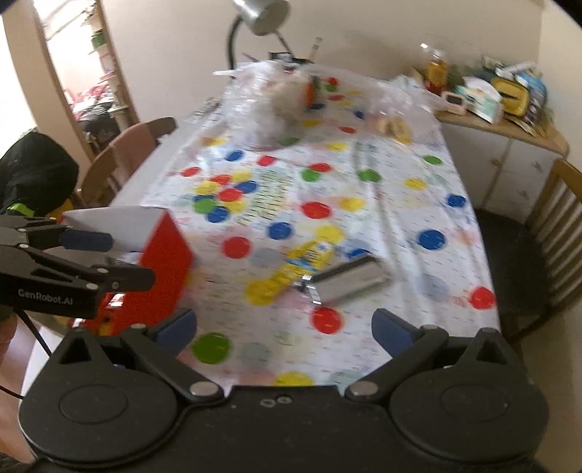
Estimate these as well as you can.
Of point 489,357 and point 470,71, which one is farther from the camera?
point 470,71
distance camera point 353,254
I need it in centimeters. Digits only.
39.7
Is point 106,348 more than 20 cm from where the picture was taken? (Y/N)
N
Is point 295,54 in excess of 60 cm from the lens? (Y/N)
Y
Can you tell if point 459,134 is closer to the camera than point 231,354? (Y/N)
N
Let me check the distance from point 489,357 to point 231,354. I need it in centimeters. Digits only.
30.5
